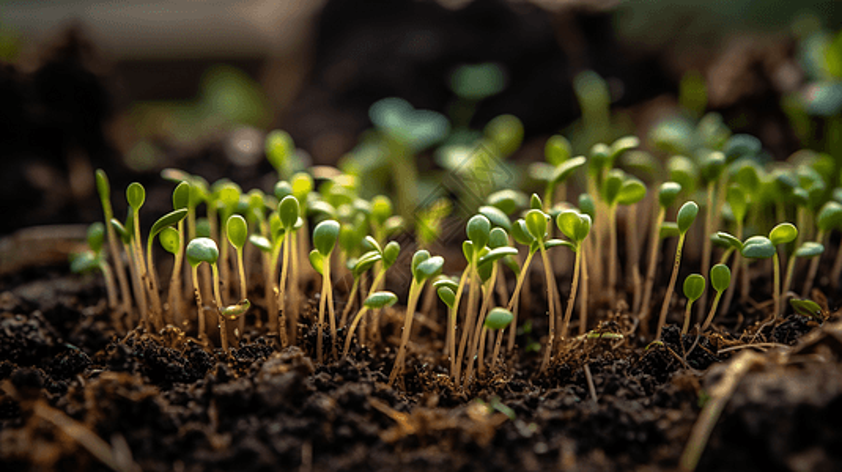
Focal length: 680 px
The distance separating the young sprout located at (712,205) and the curved stem located at (671,287) is roughly 1.7 inches.
The depth of the seedling located at (112,239) is 7.3 inches.
In this image, the depth of the curved stem located at (671,287) is roughly 6.6 inches.
Relative to the camera, the pale thin stem located at (551,310) sits at a depth of 6.6 inches.
